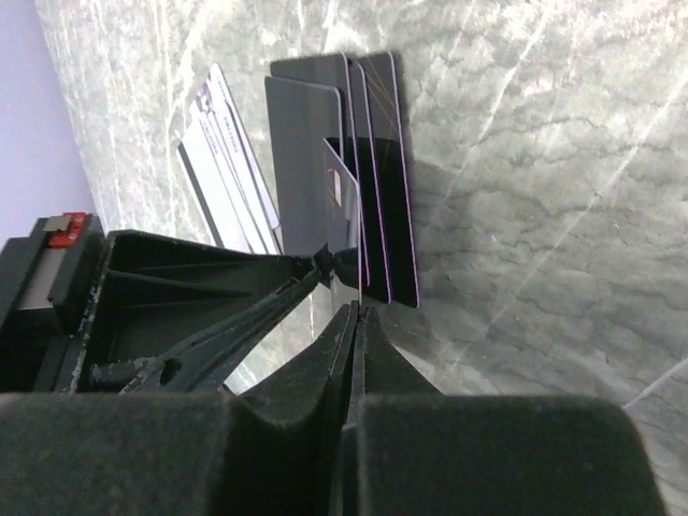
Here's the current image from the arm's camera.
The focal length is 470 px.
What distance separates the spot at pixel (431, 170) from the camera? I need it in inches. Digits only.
5.6
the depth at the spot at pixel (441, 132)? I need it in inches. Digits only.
5.3
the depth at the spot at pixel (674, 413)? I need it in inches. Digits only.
4.1
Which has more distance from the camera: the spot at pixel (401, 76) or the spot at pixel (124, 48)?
spot at pixel (124, 48)
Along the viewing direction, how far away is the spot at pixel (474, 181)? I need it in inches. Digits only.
5.1
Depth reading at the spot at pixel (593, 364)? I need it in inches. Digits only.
4.7
